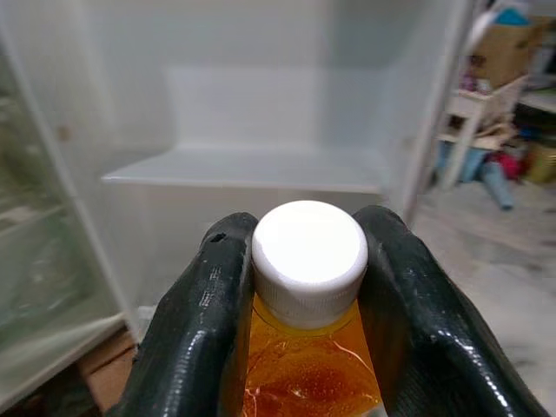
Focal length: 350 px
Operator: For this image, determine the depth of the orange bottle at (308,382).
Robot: Roughly 9.7cm.
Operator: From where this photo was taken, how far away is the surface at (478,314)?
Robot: 6.2cm, roughly.
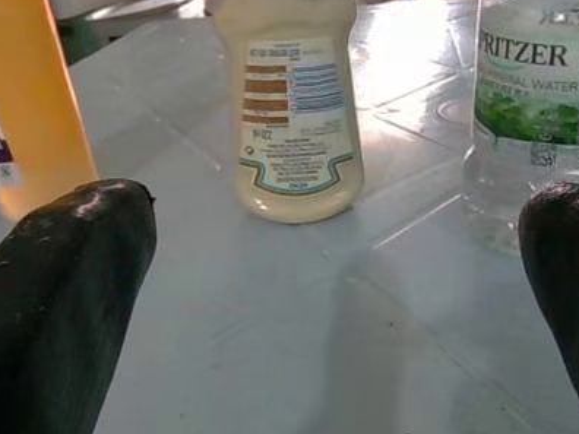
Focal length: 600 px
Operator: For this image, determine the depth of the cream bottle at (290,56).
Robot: Roughly 23.4cm.
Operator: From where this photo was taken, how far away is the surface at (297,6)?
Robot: 22.7cm, roughly.
